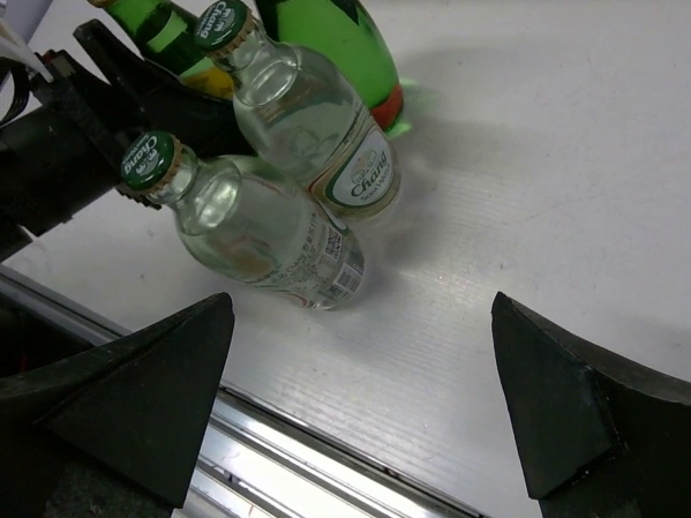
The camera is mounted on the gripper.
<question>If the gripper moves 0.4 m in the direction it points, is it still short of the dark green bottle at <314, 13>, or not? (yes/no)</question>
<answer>no</answer>
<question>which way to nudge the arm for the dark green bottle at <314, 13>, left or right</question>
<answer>Looks like left.</answer>
